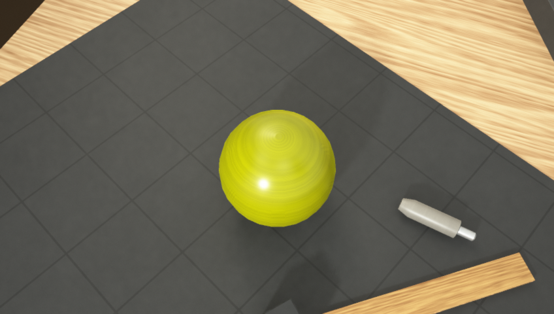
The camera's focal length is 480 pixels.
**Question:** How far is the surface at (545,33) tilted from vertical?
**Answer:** Roughly 0 degrees

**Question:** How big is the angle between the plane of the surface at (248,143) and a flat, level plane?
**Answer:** Roughly 27 degrees

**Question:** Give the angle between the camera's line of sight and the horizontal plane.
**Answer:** Roughly 60 degrees

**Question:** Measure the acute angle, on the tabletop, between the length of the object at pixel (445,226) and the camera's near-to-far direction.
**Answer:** Roughly 64 degrees

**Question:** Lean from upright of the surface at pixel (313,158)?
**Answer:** Roughly 53 degrees

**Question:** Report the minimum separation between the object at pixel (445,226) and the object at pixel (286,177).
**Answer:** Roughly 47 mm

